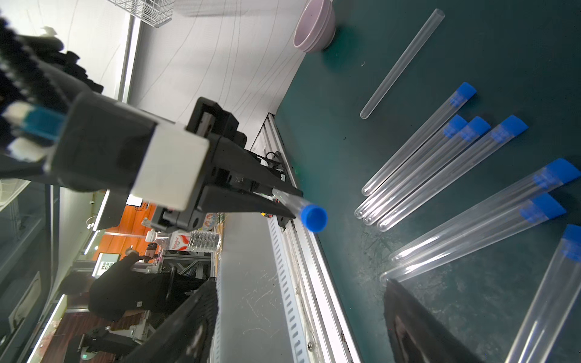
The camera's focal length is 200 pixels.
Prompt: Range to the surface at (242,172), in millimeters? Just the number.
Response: 149

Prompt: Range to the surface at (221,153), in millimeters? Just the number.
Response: 145

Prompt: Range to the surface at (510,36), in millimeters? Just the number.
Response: 199

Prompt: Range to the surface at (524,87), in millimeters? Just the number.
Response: 181

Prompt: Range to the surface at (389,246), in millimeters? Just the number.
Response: 242

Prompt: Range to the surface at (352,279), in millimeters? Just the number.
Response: 272

